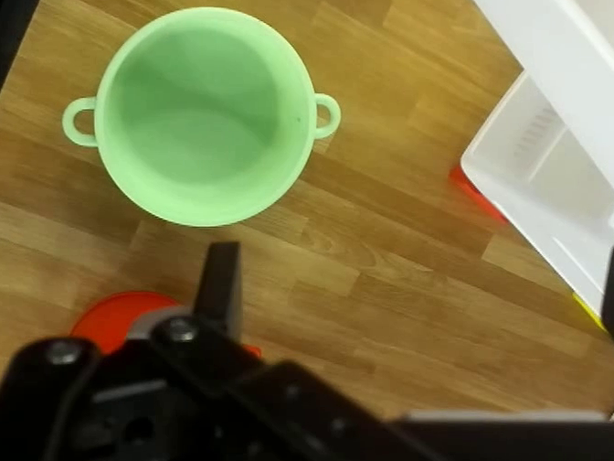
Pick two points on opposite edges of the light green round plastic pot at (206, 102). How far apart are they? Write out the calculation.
Actual span ~ 15.7 cm
Edges: (127, 196), (283, 38)
Span in pixels = sqrt((283 - 127)**2 + (196 - 38)**2) = 222 px
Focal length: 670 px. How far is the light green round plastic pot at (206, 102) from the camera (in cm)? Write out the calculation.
Distance from the camera = focal length * actual span / span in pixels = 670 * 15.7 / 222 = 47.4 cm
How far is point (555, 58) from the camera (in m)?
0.295
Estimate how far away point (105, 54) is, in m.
0.493
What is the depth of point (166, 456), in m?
0.116
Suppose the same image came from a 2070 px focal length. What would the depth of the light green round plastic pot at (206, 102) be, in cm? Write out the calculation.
Distance from the camera = focal length * actual span / span in pixels = 2070 * 15.7 / 222 = 146.4 cm
